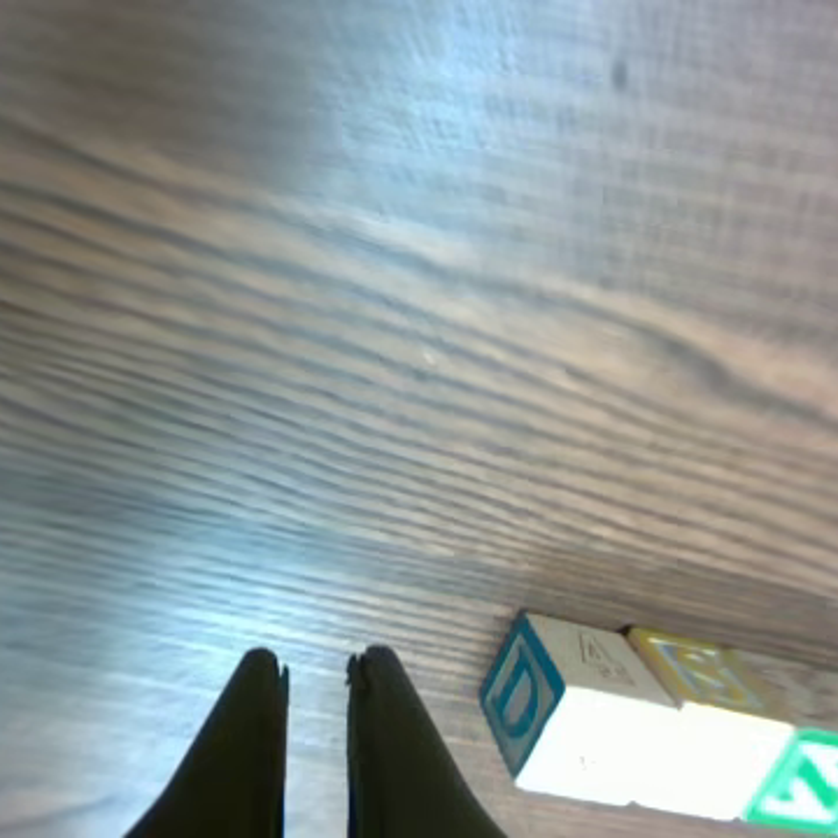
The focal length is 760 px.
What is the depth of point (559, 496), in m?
0.183
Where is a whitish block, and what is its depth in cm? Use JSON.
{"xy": [576, 706], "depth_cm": 16.9}
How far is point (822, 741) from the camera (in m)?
0.179
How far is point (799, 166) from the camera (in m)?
0.158
